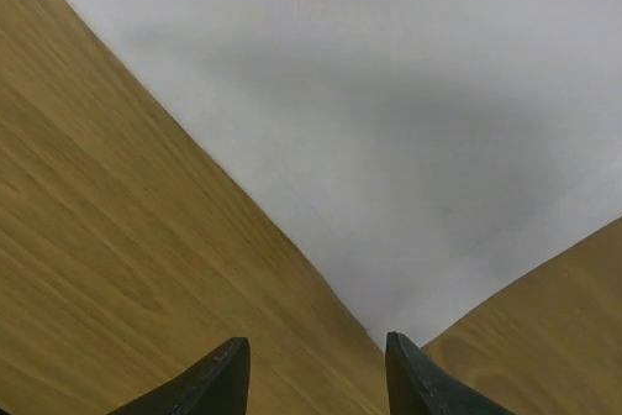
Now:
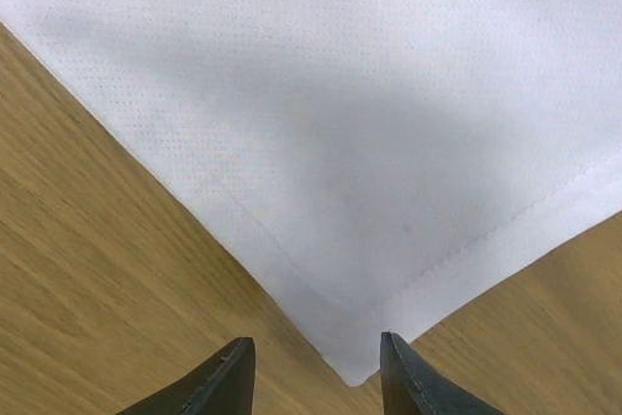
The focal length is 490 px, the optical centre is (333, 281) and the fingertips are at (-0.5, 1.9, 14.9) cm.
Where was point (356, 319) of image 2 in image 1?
[400, 298]
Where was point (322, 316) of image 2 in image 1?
[368, 295]
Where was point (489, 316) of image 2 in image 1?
[533, 300]
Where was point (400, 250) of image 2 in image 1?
[441, 231]
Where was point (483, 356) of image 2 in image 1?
[528, 340]
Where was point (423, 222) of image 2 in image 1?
[463, 205]
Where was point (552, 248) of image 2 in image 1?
[593, 231]
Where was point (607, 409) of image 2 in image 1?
out of view
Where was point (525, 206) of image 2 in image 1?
[565, 188]
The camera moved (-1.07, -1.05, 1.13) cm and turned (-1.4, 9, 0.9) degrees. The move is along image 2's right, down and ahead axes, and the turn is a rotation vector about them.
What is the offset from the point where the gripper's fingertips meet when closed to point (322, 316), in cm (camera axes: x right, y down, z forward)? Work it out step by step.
Match in image 1: (368, 295)
Lens distortion: small
With the camera's turn undone = (368, 295) rotated by (1.4, -9, -0.9) degrees = (291, 283)
Shift in y = 283 - 316 = -33 px
Pixels from centre = 283 - 281 = 2 px
Depth = (focal length * move down - pixels from centre * move ahead) / shift = (490 * (-1.05) - 2 * 1.13) / (-33) = (-514.5 - 2.26) / (-33) = -516.76 / (-33) = 15.7 cm
Right of the camera = (x - centre x) * depth / focal length = (322 - 333) * 15.7 / 490 = -0.4 cm
Down from the camera = (y - centre y) * depth / focal length = (316 - 281) * 15.7 / 490 = 1.1 cm
From the fingertips = (right, down, depth) - fingertips = (-0.4, 1.1, 15.7) - (-0.5, 1.9, 14.9) = (0.1, -0.8, 0.8) cm
Would closing now pinch that exact spot? maybe
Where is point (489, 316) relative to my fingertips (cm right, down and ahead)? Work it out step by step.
Match in image 1: (533, 300)
Lens distortion: small
With the camera's turn undone = (533, 300) rotated by (1.4, -9, -0.9) degrees = (448, 285)
Shift in x = 448 - 489 = -41 px
Pixels from centre = 448 - 333 = 115 px
Depth = (focal length * move right - pixels from centre * move ahead) / shift = (490 * (-1.07) - 115 * 1.13) / (-41) = (-524.3 - 129.95) / (-41) = -654.25 / (-41) = 16.0 cm
Right of the camera = (x - centre x) * depth / focal length = (489 - 333) * 16.0 / 490 = 5.1 cm
Down from the camera = (y - centre y) * depth / focal length = (316 - 281) * 16.0 / 490 = 1.1 cm
From the fingertips = (right, down, depth) - fingertips = (5.1, 1.1, 16.0) - (-0.5, 1.9, 14.9) = (5.6, -0.8, 1.1) cm
Would closing now pinch that exact spot? no
